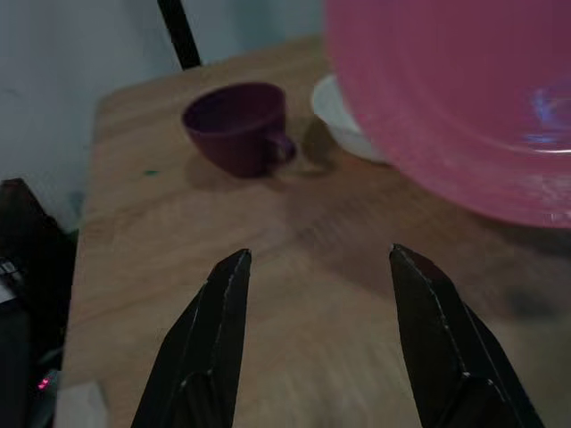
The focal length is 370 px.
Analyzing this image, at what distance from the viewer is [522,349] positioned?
0.634 feet

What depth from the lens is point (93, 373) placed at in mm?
229

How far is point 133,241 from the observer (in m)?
0.315

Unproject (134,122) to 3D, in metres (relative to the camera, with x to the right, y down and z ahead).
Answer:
(-0.203, -0.120, 0.484)

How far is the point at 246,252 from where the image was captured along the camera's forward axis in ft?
0.348

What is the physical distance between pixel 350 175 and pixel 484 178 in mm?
141

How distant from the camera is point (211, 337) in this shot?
72 mm

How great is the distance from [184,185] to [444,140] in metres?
0.248

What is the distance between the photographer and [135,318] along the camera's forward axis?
0.254 metres

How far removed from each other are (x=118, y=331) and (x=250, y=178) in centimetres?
17.3

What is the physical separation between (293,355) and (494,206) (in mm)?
138

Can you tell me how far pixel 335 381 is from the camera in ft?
0.652

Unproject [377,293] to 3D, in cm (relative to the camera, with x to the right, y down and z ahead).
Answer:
(5.8, 5.2, 23.4)

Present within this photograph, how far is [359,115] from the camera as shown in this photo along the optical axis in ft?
0.666

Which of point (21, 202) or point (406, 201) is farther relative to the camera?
point (21, 202)

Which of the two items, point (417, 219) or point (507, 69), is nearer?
point (507, 69)

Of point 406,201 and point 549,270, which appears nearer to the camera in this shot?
point 549,270
